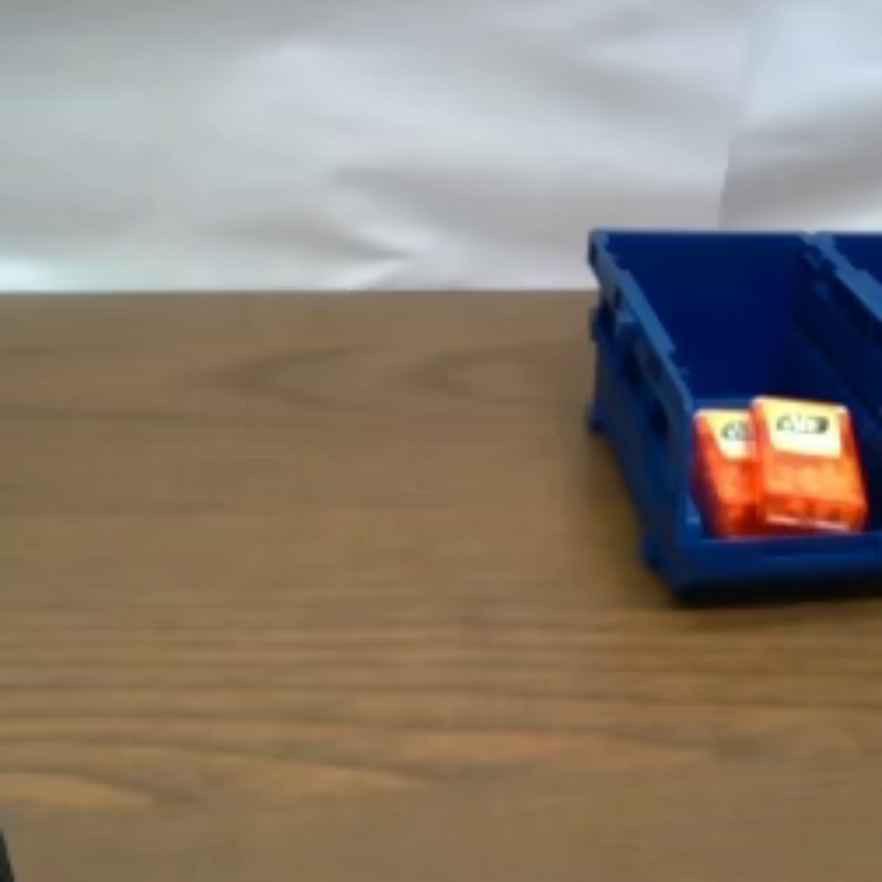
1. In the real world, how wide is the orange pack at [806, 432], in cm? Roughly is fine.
3 cm.
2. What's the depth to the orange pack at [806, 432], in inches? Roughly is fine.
16 in.
